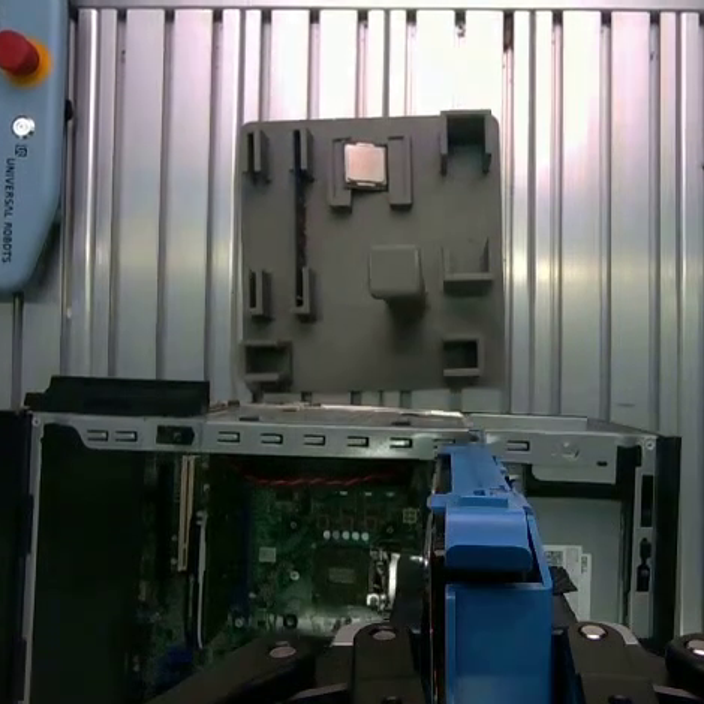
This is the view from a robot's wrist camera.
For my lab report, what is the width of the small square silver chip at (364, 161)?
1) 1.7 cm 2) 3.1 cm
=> 2
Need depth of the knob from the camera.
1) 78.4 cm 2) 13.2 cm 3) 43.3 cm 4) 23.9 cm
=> 3
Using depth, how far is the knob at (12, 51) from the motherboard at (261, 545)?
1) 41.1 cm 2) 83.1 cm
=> 1
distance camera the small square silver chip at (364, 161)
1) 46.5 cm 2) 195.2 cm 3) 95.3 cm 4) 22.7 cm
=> 1
